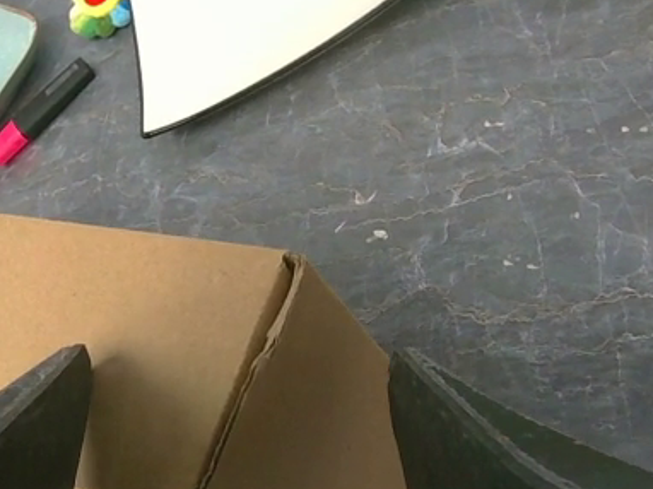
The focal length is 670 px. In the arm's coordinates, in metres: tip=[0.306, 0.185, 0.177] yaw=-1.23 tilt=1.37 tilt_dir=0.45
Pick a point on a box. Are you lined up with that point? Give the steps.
Box: at (240, 438)
Spot straight below the gripper: (241, 363)
Offset right in the image ≈ 0.006 m
Offset up in the image ≈ -0.020 m
Image right, in the arm's axes = (cos(yaw), sin(yaw)) = (cos(-1.23), sin(-1.23)) = (0.334, -0.942)
Image up, in the arm's axes = (-sin(yaw), cos(yaw)) = (0.942, 0.334)
Move = offset right × image right + offset up × image up = 0.006 × (0.334, -0.942) + (-0.020) × (0.942, 0.334) = (-0.017, -0.012) m
Target = tip + move = (0.306, 0.185) + (-0.017, -0.012) = (0.289, 0.173) m
Distance to move = √((-0.017)² + (-0.012)²) = 0.021 m
Lined up (within 0.02 m)? 0.021 ≥ 0.02, so no
